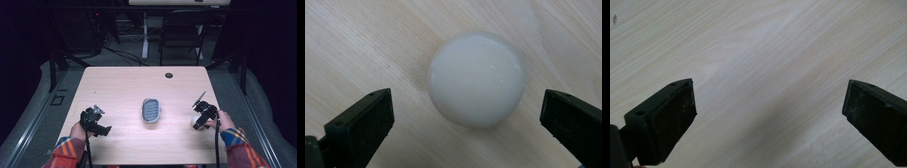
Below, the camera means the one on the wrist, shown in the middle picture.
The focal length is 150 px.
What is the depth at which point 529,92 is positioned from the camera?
13.4 cm

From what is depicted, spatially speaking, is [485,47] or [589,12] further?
[589,12]

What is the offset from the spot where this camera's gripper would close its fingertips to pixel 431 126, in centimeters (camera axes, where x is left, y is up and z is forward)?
(2.9, -3.3, 3.0)

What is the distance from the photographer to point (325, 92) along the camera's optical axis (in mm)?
137

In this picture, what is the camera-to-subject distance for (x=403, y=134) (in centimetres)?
14.5

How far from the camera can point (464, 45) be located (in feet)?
0.30

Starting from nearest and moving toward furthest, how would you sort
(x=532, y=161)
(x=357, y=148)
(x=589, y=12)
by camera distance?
(x=357, y=148), (x=589, y=12), (x=532, y=161)

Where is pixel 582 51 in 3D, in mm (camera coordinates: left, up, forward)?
(-108, 27, 126)

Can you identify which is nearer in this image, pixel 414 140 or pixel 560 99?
pixel 560 99

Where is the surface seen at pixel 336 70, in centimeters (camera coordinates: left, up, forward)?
(10.3, 1.1, 13.3)

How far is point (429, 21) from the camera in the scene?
0.12 metres

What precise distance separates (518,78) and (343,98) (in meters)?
0.15

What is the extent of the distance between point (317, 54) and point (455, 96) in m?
0.13

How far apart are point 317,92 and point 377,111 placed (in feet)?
0.35

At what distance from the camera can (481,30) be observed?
0.407 feet

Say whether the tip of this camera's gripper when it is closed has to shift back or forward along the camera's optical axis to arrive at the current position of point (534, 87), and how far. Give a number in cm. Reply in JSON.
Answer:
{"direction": "forward", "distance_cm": 2.1}

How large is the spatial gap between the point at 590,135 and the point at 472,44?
0.230 feet

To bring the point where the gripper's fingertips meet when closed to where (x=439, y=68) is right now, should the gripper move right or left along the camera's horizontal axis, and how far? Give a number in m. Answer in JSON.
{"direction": "left", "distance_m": 0.017}

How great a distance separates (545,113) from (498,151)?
79 mm

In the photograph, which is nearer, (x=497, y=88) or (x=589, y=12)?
(x=497, y=88)

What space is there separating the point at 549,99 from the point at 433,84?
6.7 cm

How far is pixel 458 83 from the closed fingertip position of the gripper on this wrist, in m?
0.02

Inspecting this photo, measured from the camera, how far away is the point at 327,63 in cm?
13.2

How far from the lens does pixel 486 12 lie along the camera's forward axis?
0.12 metres

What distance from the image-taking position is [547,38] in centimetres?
12.4

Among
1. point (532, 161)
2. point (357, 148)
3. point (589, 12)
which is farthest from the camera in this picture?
point (532, 161)

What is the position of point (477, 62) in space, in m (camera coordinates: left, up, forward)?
(-0.015, 0.013, 0.093)
